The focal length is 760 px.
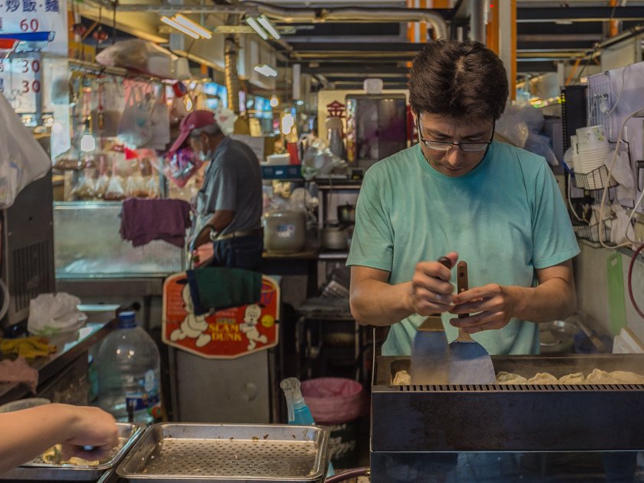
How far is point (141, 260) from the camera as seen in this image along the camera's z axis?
17.7 ft

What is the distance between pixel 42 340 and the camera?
322cm

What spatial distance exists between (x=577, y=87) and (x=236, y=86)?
594cm

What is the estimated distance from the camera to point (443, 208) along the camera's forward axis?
79.7 inches

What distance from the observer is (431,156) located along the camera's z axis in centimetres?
196

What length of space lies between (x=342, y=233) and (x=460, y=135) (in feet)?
13.4

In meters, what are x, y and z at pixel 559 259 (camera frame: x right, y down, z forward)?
(0.63, 0.05, 2.00)

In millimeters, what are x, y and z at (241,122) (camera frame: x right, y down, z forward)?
(-962, -1422, 9030)

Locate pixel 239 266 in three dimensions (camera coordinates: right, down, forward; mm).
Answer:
(-623, 189, 5688)

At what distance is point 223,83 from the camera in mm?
13560

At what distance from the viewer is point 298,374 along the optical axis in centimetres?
545

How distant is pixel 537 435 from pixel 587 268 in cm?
344

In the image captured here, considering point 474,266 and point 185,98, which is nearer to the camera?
point 474,266

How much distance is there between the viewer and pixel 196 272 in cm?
457

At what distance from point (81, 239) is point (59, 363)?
95.6 inches

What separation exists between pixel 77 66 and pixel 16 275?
2.10m

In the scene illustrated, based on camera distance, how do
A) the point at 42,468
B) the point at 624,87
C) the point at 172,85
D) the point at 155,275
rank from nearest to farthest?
the point at 42,468 < the point at 624,87 < the point at 155,275 < the point at 172,85

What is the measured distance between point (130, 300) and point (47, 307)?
1.76 meters

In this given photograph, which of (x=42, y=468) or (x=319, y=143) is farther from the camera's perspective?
(x=319, y=143)

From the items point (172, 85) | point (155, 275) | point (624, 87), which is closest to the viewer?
point (624, 87)

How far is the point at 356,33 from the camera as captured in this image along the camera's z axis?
13254mm

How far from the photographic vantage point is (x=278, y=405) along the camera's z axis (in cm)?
485

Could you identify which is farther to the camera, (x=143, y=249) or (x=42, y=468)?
(x=143, y=249)
